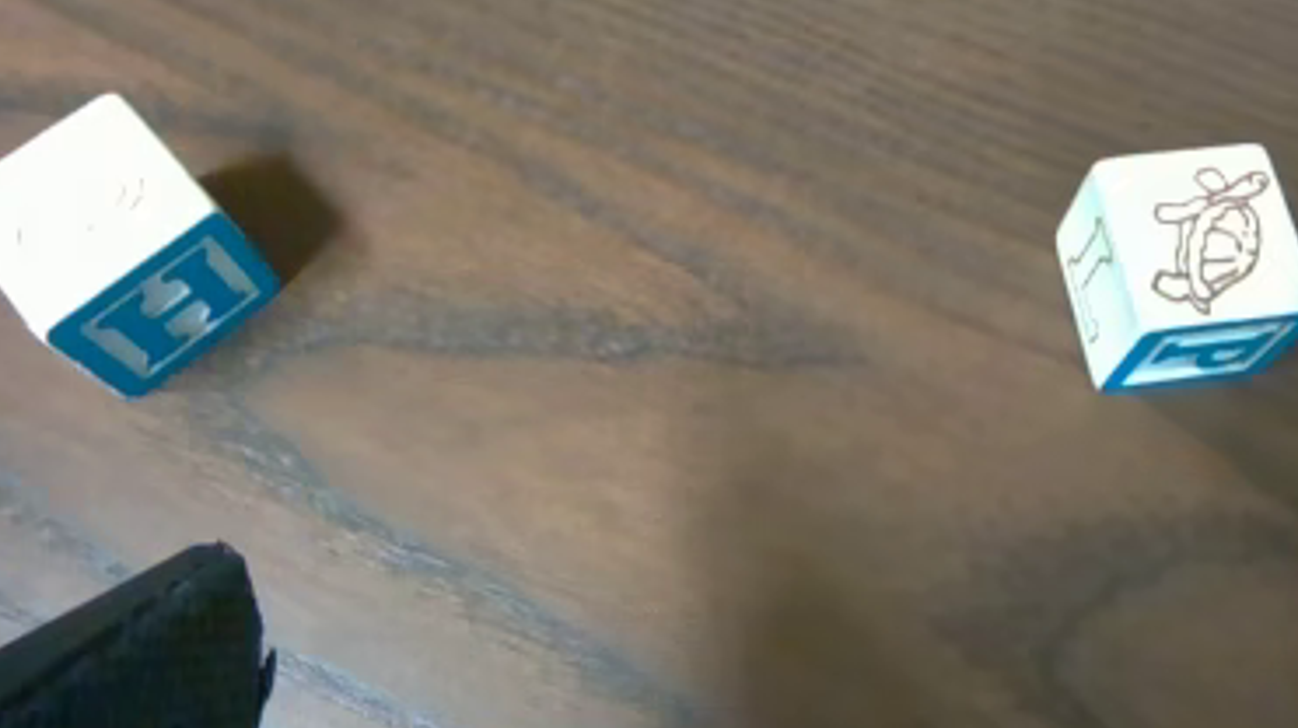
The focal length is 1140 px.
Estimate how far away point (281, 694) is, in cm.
16.8
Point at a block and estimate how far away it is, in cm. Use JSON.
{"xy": [131, 274], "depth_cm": 16.7}
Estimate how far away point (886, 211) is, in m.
0.209
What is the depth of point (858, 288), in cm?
20.2
